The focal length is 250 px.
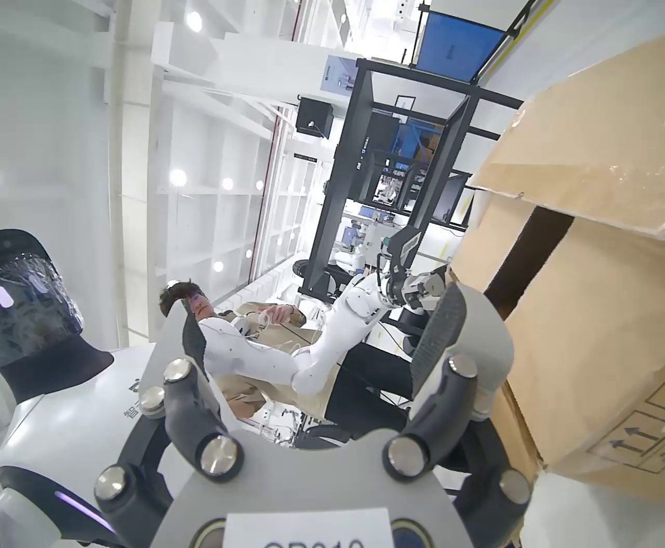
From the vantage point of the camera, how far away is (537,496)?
0.28 meters

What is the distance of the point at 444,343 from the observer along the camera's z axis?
0.259 ft

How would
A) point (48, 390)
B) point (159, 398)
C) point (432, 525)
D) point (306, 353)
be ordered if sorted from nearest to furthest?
1. point (432, 525)
2. point (159, 398)
3. point (48, 390)
4. point (306, 353)

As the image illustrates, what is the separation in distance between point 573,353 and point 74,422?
505 mm

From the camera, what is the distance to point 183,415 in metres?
0.07

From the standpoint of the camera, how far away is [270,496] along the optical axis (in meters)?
0.05

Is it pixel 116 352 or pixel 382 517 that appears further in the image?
pixel 116 352

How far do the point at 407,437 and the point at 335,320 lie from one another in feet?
1.91

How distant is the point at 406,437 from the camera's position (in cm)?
6.0

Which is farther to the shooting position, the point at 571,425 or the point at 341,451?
the point at 571,425

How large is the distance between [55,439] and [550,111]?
0.65m

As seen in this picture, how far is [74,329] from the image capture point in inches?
15.60

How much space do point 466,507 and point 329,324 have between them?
1.958 ft

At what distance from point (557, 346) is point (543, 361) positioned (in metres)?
0.01

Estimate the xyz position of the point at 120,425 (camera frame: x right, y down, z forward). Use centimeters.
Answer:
(-26.3, 19.4, 31.5)

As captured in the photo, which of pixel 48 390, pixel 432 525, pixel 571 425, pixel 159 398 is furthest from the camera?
pixel 48 390

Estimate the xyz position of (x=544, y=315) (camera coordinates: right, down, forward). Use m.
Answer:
(0.152, 0.028, 0.165)

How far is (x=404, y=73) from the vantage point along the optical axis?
2.230 ft

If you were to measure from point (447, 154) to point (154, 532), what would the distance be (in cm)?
89.6

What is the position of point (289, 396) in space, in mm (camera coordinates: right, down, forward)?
(-120, 425, 880)

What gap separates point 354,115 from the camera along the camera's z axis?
0.77m

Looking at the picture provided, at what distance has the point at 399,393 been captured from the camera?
38.15 inches

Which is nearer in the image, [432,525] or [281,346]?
[432,525]
